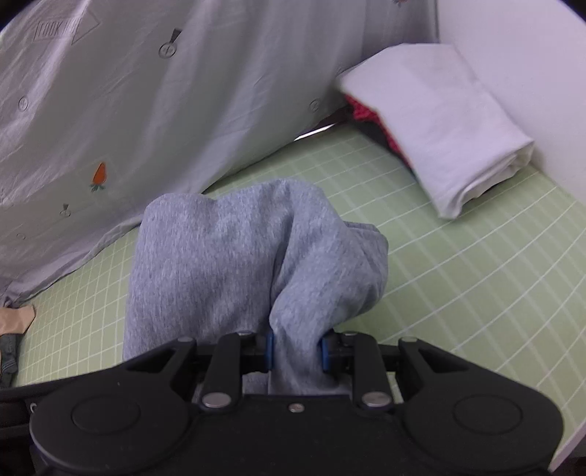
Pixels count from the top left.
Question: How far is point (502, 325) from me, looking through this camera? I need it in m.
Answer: 0.226m

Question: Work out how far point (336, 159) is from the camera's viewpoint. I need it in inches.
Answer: 18.6in

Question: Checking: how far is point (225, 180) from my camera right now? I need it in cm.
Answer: 51.2cm

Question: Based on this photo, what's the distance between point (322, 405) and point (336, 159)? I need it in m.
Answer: 0.469m

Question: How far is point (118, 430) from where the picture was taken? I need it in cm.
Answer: 3.8cm

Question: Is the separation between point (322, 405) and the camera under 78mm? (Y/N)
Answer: Y

